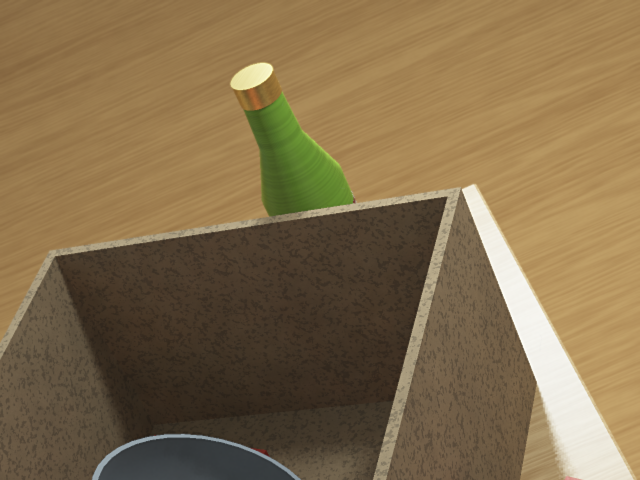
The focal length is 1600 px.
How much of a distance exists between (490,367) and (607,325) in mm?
1545

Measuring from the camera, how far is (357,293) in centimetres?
105.3

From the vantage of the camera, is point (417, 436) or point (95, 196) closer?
point (417, 436)

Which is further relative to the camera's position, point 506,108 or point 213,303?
point 506,108

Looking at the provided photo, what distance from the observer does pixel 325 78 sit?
3.421 meters

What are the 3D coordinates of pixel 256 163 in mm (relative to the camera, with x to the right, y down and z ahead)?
(-129, -155, 3252)

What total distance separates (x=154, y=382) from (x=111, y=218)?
85.10 inches

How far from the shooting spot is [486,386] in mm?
978

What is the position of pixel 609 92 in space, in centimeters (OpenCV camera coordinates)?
(54.1, -27.6, 299.3)

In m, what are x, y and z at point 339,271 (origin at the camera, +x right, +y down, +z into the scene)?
(0.013, 0.021, 1.044)

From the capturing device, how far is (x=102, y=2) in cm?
415.3

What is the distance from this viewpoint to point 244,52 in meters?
3.649

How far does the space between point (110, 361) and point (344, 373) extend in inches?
6.71

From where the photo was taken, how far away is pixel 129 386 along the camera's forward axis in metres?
1.161

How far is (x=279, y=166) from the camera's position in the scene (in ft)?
3.548

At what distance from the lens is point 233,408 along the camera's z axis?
115.5cm

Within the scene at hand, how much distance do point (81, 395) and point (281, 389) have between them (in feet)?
0.459

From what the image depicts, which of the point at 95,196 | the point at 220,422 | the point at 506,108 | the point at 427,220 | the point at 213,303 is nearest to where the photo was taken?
the point at 427,220

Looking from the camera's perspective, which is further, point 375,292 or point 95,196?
point 95,196

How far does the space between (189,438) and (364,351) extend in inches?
8.89

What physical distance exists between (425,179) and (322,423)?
74.58 inches

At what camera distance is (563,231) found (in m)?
2.718

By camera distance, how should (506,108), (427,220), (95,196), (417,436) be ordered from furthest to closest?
(95,196)
(506,108)
(427,220)
(417,436)
